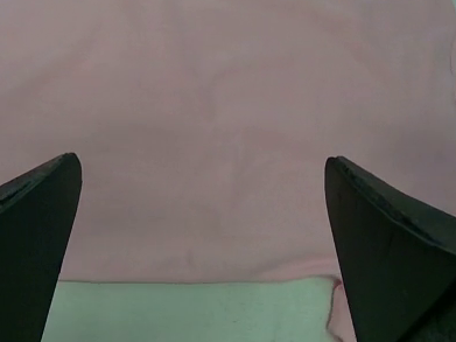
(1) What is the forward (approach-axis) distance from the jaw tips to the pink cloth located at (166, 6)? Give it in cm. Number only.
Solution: 22.3
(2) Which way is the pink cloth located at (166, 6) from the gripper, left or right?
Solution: left
